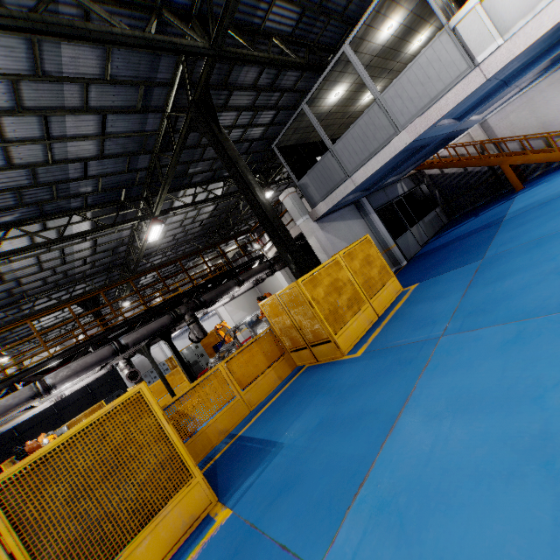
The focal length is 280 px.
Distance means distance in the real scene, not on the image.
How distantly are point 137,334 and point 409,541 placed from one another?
8937mm

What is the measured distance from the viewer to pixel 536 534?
1.92 m

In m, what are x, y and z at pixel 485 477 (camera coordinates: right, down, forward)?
(1.80, 1.73, 2.45)

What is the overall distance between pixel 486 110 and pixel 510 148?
4841 millimetres

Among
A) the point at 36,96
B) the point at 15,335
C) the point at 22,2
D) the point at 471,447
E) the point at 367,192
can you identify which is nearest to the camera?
the point at 471,447

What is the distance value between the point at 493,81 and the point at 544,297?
22.5 feet

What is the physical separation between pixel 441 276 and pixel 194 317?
8375 millimetres

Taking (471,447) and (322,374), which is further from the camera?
(322,374)

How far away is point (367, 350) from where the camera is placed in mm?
6551

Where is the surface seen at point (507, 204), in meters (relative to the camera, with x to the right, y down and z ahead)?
(10.07, -3.35, 12.38)

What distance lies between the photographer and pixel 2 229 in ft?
31.1

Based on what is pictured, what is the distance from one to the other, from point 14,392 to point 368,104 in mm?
16461

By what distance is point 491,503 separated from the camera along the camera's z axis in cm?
224

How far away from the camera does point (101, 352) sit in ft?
27.8

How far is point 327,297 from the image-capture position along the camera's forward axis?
7473 millimetres

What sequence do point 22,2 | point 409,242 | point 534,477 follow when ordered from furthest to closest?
point 409,242
point 22,2
point 534,477

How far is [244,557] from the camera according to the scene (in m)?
3.16

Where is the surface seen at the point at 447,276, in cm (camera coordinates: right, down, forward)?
(486, -11, 812)

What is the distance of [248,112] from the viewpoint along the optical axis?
11.7m

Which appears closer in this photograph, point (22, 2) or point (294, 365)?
point (22, 2)

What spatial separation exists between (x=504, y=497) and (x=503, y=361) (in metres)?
1.89

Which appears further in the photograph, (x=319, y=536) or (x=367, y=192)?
(x=367, y=192)

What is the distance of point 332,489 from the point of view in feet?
10.9
